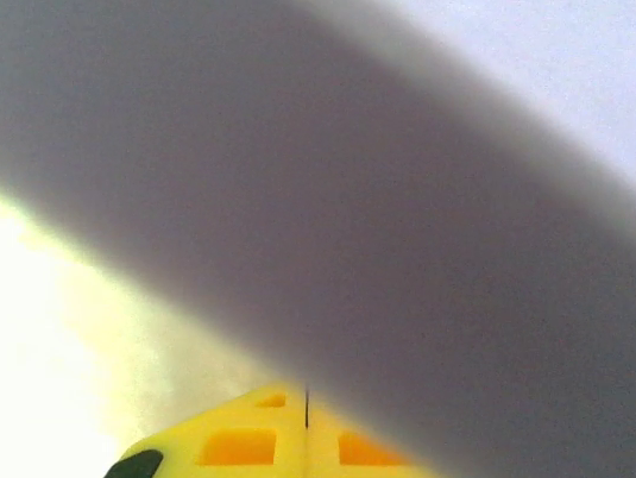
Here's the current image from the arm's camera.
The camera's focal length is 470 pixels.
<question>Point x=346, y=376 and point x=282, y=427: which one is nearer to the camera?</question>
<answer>point x=282, y=427</answer>
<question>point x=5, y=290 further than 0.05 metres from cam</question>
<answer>Yes.</answer>
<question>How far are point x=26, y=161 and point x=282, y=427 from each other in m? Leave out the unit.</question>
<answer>0.069</answer>
